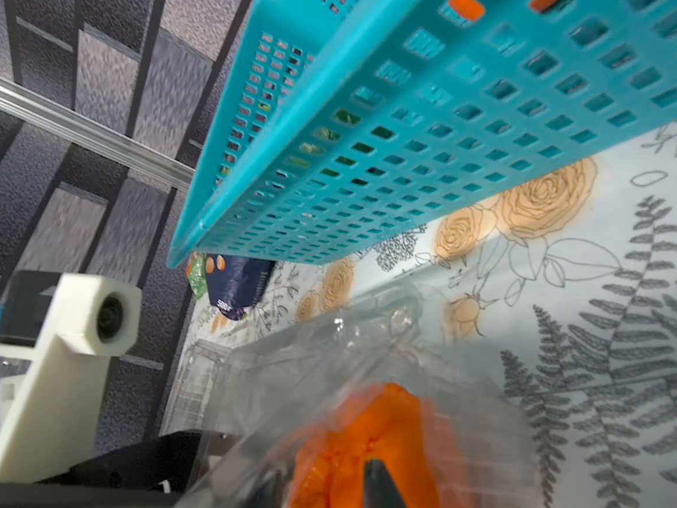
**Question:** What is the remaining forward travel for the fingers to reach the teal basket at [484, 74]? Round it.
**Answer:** around 4 cm

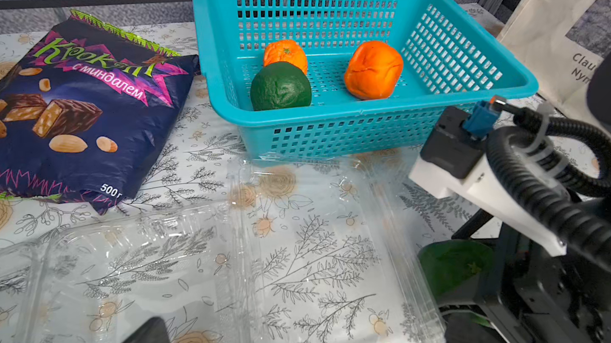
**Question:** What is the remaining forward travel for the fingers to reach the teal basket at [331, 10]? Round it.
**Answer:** around 41 cm

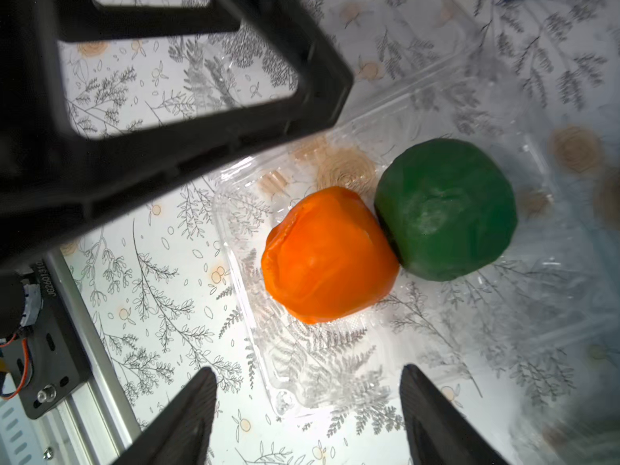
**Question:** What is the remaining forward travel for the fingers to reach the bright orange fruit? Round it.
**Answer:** around 4 cm

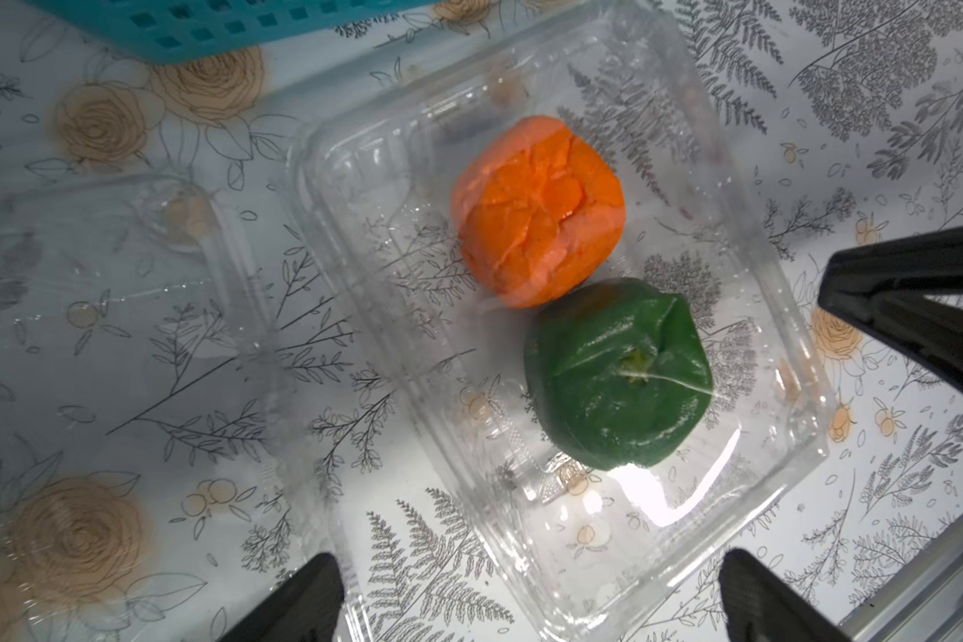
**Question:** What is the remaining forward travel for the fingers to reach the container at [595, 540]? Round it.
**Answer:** around 7 cm

